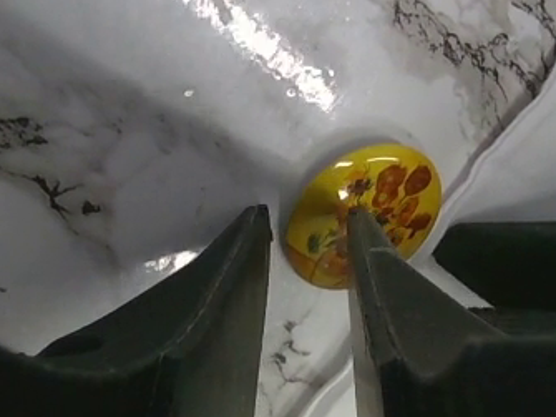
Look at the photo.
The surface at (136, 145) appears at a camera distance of 0.132 m.
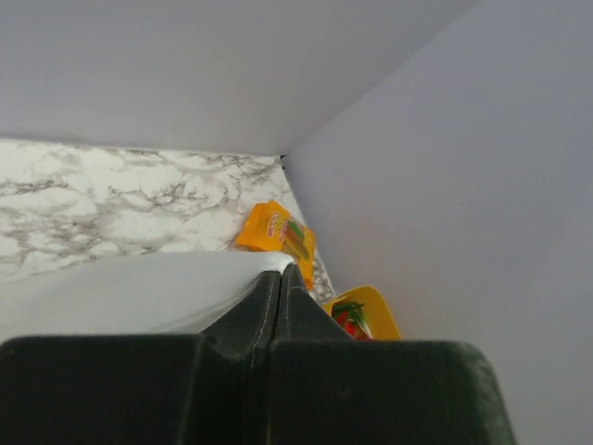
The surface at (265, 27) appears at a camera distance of 0.530 m.
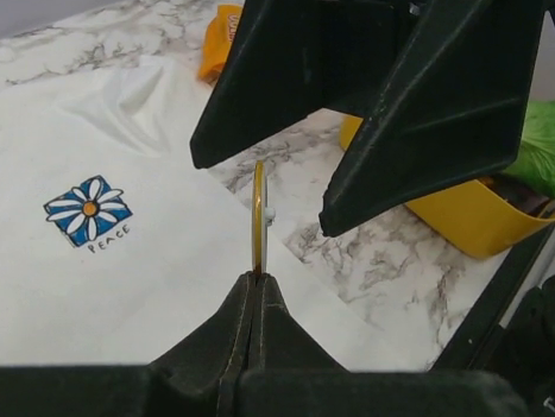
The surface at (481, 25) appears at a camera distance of 0.137 m.
